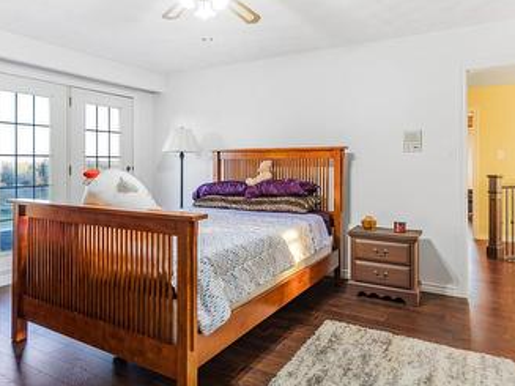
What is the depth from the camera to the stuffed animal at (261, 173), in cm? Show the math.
Edges: (271, 161), (249, 186)
Actual size across the line of sight ≈ 36.7 cm
Apparent size = √((271 - 249)² + (186 - 161)²) = 33 px
Focal length ≈ 360 px
Distance from the camera = focal length · actual size / apparent size = 360 · 36.7 / 33 = 400.4 cm
